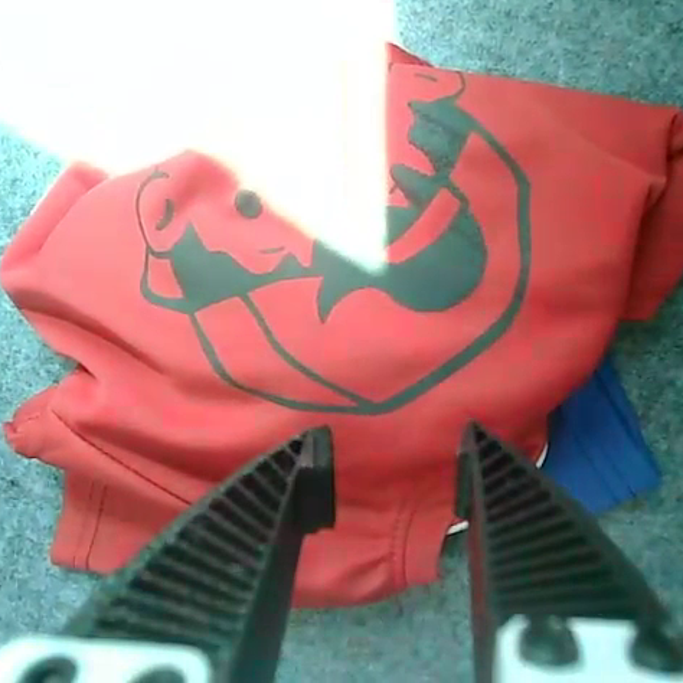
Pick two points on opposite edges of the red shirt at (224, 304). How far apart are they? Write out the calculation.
True size ≈ 21.6 cm
Edges: (0, 266), (593, 367)
Apparent size = √((593 − 0)² + (367 − 266)²) = 602 px
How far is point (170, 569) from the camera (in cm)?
9.0
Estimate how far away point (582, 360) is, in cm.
20.2
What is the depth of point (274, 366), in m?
0.203
